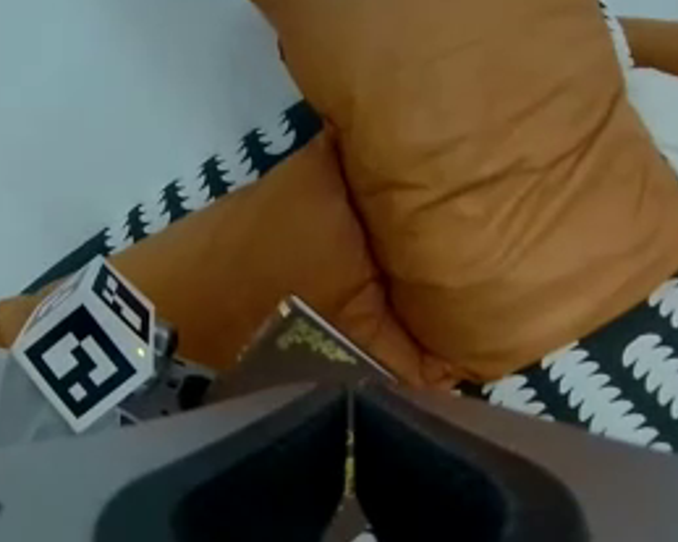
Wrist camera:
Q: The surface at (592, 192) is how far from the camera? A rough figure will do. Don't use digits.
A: Thirteen inches
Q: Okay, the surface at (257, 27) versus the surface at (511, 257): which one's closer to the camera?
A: The surface at (511, 257)
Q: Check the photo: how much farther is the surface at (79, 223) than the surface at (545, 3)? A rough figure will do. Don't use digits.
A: Seven inches
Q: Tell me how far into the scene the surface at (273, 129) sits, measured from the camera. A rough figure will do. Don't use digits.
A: Nineteen inches
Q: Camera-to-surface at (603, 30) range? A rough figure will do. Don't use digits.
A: Fourteen inches
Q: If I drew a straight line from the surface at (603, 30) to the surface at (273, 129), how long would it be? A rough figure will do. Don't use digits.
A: Seventeen inches
